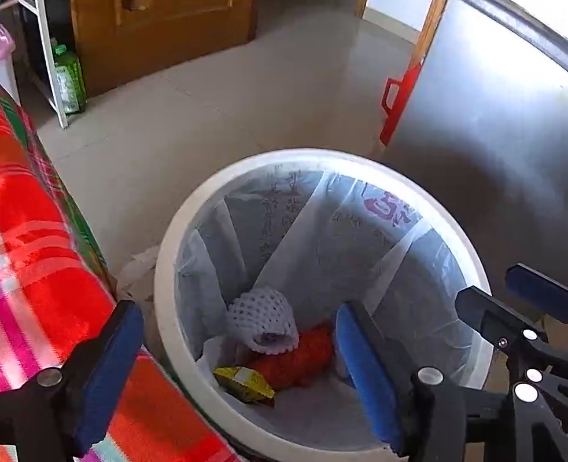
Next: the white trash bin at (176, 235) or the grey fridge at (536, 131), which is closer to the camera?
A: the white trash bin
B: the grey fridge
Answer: A
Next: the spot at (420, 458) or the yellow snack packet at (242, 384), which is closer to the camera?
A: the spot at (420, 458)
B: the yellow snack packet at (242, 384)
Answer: A
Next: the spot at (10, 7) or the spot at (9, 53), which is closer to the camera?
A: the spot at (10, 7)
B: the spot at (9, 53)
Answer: B
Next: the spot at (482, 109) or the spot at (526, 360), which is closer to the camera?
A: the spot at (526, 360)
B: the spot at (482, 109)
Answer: A
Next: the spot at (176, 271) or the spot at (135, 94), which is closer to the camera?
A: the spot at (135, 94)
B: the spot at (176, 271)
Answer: B
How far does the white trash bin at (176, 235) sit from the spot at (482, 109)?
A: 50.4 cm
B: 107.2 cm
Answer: A
